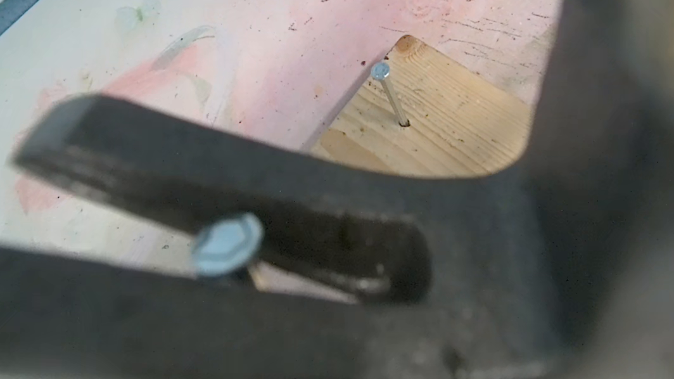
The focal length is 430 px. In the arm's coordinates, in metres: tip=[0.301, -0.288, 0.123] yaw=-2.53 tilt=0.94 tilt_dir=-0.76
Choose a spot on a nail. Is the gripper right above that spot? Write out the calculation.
Nail: at (379, 70)
Where the gripper would land: (436, 361)
Error right in the image ~ -0.013 m
Error up in the image ~ 0.116 m
Image right, in the arm's axes = (cos(yaw), sin(yaw)) = (cos(-2.53), sin(-2.53)) = (-0.819, -0.574)
Image up, in the arm's axes = (-sin(yaw), cos(yaw)) = (0.574, -0.819)
Move = error right * image right + error up * image up = -0.013 * (-0.819, -0.574) + 0.116 * (0.574, -0.819) = (0.077, -0.088) m
New position = tip + move = (0.301, -0.288) + (0.077, -0.088) = (0.378, -0.376) m
Length of the move = sqrt(0.077**2 + (-0.088)**2) = 0.117 m
Lined up (within 0.02 m)? 0.117 >= 0.02, so no
